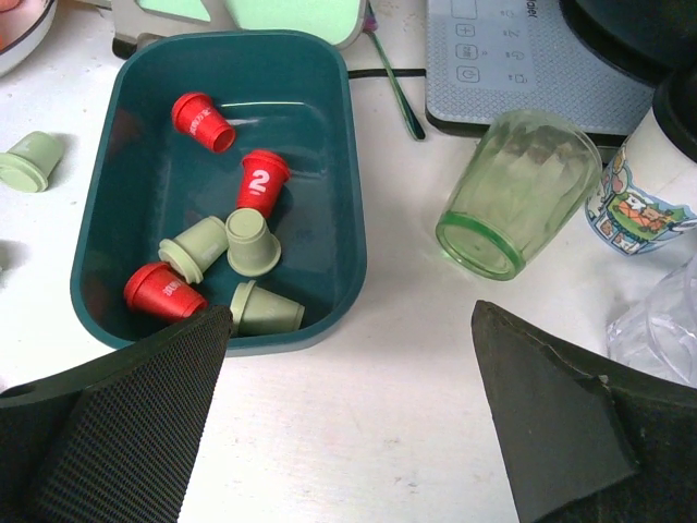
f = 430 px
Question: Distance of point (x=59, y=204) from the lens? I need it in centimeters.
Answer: Looks like 32.8 cm.

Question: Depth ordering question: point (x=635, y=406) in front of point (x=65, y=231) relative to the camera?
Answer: Yes

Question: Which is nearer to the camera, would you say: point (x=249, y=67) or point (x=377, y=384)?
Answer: Point (x=377, y=384), by the look of it.

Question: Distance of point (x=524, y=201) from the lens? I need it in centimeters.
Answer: 26.1 cm.

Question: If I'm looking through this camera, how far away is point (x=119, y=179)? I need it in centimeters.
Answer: About 28.2 cm.

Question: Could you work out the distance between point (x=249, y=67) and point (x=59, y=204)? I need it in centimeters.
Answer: About 18.3 cm, straight-line.

